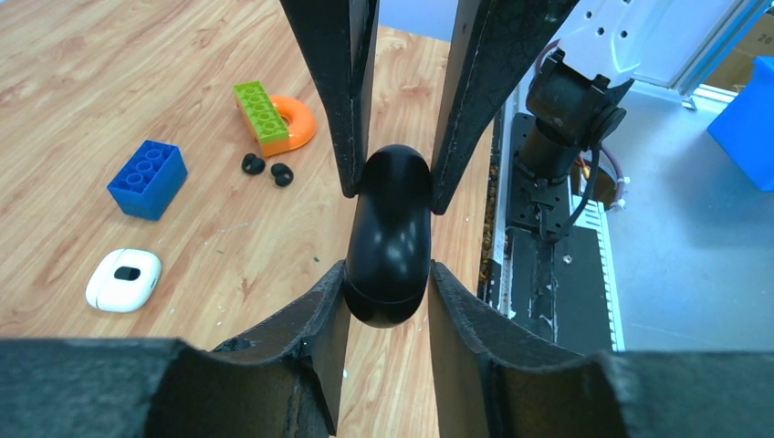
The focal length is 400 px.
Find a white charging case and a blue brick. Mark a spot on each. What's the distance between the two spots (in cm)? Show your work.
White charging case: at (121, 283), depth ≈ 30.7 cm
Blue brick: at (143, 187), depth ≈ 35.1 cm
Difference across the image ≈ 8.0 cm
Depth difference = 35.1 − 30.7 = 4.4 cm
Distance = √(difference across the image² + depth difference²) = √(8.0² + 4.4²) = 9.1 cm
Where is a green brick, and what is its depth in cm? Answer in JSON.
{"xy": [265, 118], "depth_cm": 43.8}
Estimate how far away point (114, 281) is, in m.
0.307
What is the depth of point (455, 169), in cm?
11.9
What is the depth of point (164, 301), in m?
0.327
